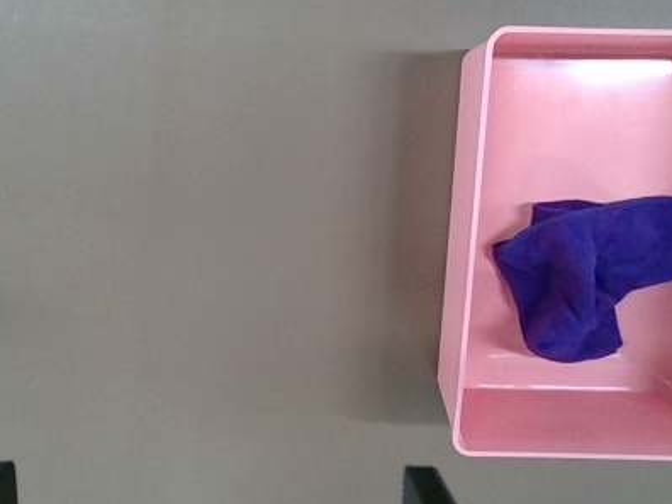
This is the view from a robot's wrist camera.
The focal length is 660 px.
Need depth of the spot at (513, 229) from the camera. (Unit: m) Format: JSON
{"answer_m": 0.590}

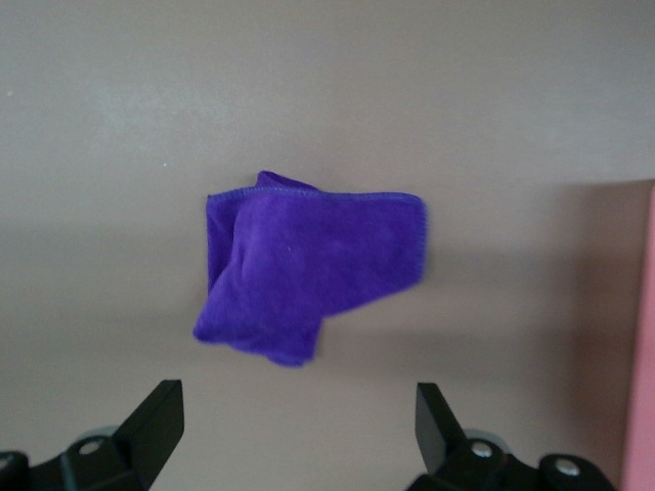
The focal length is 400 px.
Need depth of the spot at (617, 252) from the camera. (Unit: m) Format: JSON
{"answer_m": 0.304}

